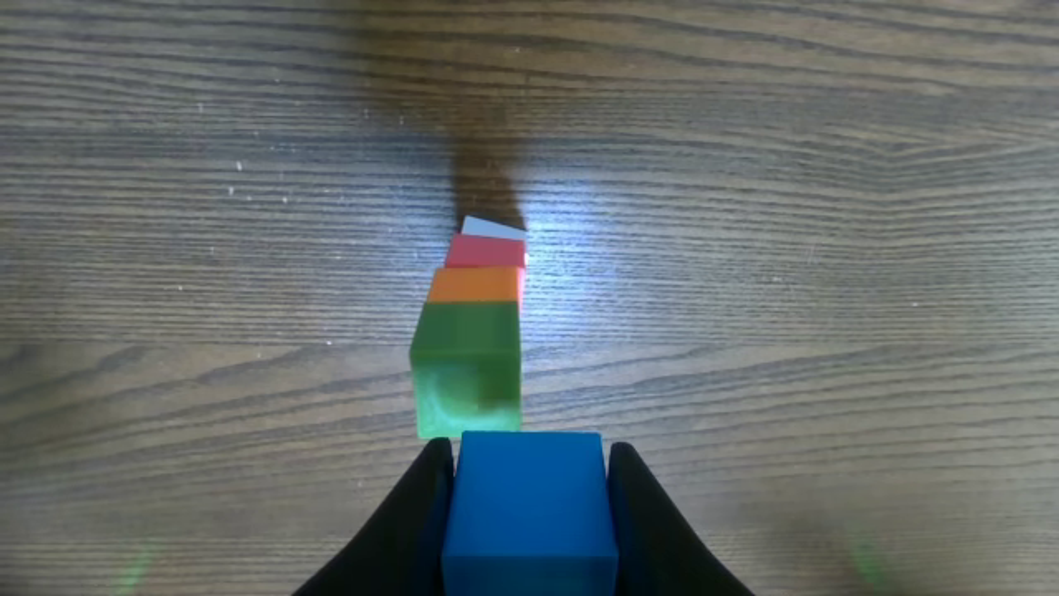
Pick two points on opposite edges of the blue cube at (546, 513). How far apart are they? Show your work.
True size ≈ 2.5 cm
Opposite edges: (450, 513), (609, 513)
Size in pixels = 609 - 450 = 159 px
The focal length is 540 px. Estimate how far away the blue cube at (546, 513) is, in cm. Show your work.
Depth = focal length · true size / size in pixels = 540 · 2.5 / 159 = 8.5 cm
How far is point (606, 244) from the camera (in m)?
0.224
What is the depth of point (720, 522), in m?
0.295
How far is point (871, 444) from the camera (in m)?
0.276
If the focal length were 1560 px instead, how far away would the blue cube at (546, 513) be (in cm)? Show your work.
Depth = focal length · true size / size in pixels = 1560 · 2.5 / 159 = 24.5 cm
